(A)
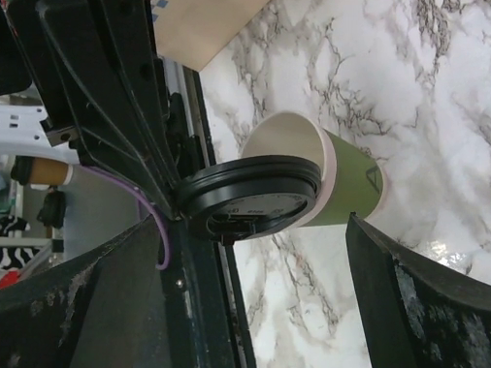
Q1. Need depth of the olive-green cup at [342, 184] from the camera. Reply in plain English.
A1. I'd estimate 25.7 cm.

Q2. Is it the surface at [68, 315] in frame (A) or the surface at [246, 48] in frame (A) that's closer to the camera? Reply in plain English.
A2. The surface at [68, 315] in frame (A), I think.

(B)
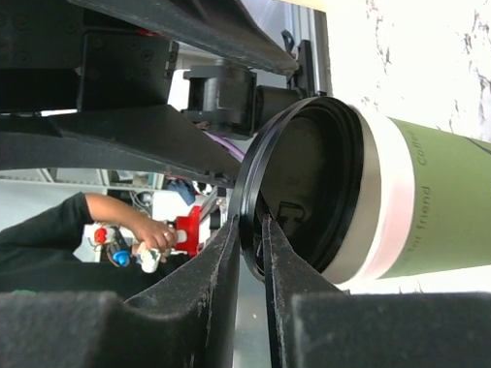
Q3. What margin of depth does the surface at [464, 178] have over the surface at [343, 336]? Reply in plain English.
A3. That's about 12.2 cm.

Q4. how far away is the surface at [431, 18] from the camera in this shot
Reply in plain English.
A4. The camera is 27.6 cm from the surface at [431, 18].

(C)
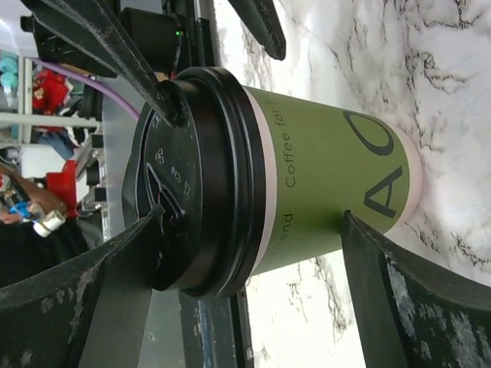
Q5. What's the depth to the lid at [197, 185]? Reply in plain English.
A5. 11.7 cm from the camera.

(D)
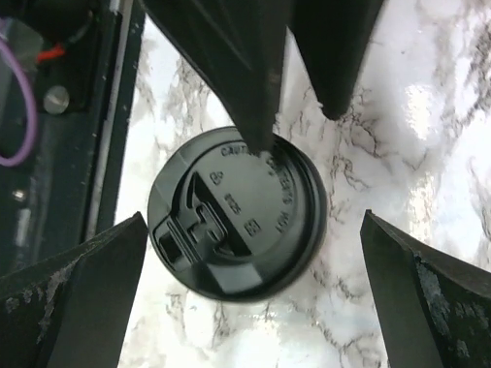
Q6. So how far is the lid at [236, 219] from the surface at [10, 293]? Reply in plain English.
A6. About 10.6 cm.

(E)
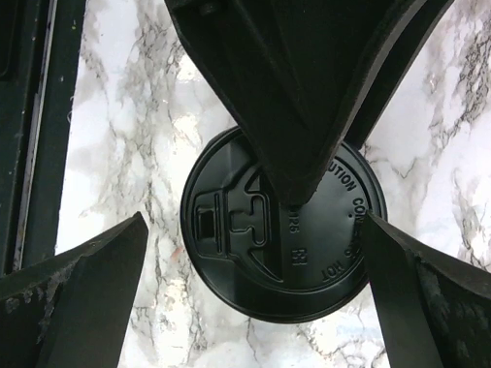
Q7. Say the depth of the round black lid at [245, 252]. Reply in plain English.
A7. Close to 15.4 cm.

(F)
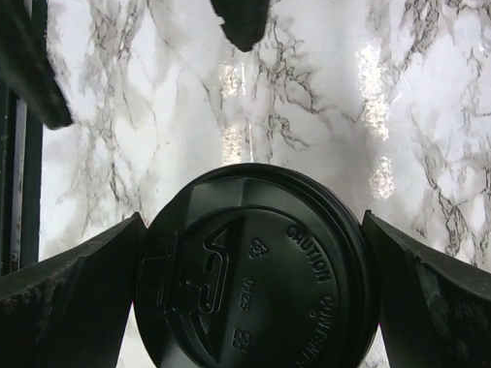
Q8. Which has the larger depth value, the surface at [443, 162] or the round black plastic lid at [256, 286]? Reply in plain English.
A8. The surface at [443, 162], by depth.

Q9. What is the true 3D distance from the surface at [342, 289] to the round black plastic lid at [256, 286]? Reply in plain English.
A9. Estimated: 2.8 cm.

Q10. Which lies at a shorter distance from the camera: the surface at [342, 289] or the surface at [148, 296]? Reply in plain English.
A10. the surface at [342, 289]

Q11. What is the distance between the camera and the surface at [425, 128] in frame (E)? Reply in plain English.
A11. It's roughly 26.8 cm from the lens.

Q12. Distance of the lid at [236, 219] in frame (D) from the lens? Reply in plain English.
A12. Depth: 17.8 cm.

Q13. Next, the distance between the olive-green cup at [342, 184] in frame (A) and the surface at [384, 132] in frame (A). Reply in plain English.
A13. 10.7 cm

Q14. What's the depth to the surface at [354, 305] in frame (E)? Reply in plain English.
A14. Depth: 26.4 cm.

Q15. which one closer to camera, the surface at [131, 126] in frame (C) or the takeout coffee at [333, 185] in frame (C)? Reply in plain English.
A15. The takeout coffee at [333, 185] in frame (C) sits closer.

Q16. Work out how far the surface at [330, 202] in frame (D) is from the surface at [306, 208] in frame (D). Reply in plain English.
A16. Roughly 11.8 cm in a straight line.

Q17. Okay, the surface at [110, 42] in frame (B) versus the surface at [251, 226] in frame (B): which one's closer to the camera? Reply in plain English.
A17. The surface at [251, 226] in frame (B) sits closer.

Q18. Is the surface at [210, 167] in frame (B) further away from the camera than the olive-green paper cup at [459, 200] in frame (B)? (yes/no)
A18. Yes.

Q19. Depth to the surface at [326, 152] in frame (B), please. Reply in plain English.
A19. That's 15.9 cm.

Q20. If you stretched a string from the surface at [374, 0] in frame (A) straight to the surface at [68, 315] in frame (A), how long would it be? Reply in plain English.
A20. Best guess: 38.2 cm.

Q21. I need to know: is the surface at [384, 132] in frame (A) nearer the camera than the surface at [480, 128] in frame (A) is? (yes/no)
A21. No.

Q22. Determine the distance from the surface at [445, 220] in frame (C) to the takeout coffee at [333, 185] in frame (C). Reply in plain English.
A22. 7.1 cm

